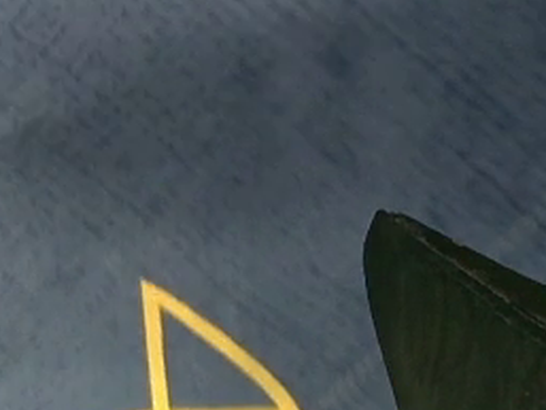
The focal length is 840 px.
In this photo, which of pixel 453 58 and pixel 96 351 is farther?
pixel 96 351

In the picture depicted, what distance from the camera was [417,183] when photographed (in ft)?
0.591

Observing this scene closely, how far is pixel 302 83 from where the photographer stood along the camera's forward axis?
0.562ft

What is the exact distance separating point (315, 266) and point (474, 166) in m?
0.039

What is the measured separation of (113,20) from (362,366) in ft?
0.309

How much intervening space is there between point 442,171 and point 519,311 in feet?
0.260

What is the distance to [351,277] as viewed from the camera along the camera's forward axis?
188mm

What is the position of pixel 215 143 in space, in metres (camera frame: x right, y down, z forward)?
(-0.012, -0.013, 0.175)

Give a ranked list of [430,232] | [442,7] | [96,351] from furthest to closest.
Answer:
[96,351]
[442,7]
[430,232]

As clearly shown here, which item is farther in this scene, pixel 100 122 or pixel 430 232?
pixel 100 122

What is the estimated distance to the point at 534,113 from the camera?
0.175 meters

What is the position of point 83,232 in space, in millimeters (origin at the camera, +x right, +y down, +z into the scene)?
(-42, 6, 183)

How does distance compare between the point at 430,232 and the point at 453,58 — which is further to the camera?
the point at 453,58

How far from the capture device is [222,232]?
183 millimetres

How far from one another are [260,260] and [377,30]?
0.179ft

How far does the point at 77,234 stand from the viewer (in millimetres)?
183

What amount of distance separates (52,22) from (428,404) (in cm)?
10.0

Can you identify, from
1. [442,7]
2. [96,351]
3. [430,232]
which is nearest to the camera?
[430,232]

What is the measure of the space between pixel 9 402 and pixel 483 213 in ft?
0.382

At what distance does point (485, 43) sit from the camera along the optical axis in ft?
0.556

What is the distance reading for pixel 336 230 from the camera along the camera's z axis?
18.4 centimetres

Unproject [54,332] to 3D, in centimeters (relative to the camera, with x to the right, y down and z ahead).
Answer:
(-5.1, 3.0, 19.2)

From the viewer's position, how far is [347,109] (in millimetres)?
174
